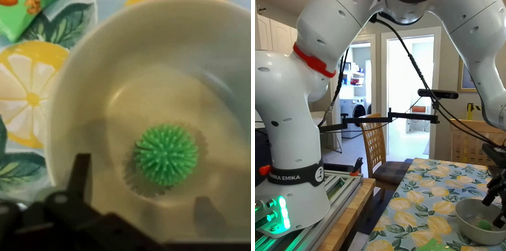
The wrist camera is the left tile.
* **camera range to the pale grey bowl at (190,15):** 7.2 inches.
* **the green spiky ball at (166,155) observed depth:** 7.8 inches.
* **the green spiky ball at (166,155) measured width:** 1.5 inches.
